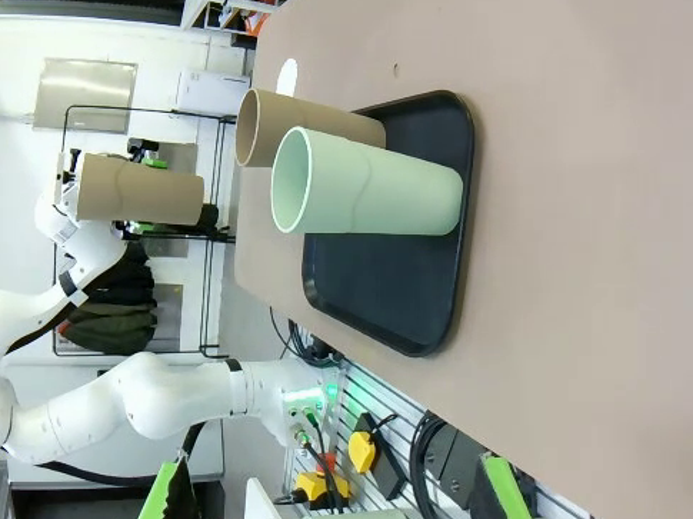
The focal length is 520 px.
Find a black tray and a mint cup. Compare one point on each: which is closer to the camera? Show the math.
Black tray: pixel (389, 285), depth ≈ 56.7 cm
Mint cup: pixel (337, 185), depth ≈ 38.3 cm
Comparison: 38.3 < 56.7
Closer to the camera: mint cup
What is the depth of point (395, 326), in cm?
56.0
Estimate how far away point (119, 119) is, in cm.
379.7
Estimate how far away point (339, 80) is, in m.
0.679
